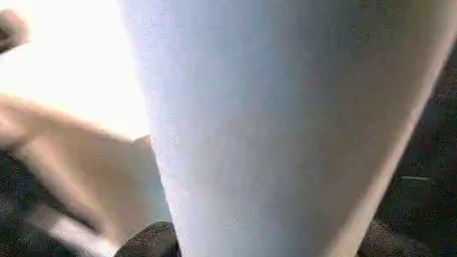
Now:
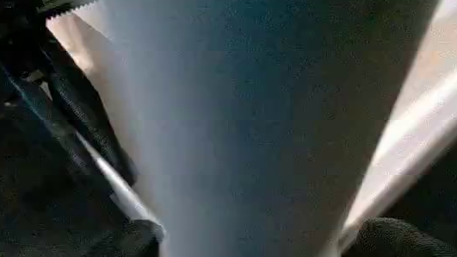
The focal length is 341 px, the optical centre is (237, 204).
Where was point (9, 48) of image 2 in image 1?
out of view
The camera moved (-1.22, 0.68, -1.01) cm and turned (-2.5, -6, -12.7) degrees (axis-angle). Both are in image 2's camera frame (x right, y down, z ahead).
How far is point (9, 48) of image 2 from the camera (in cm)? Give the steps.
Match in image 1: out of view, so can't triangulate
Estimated depth ≈ 14.2 cm
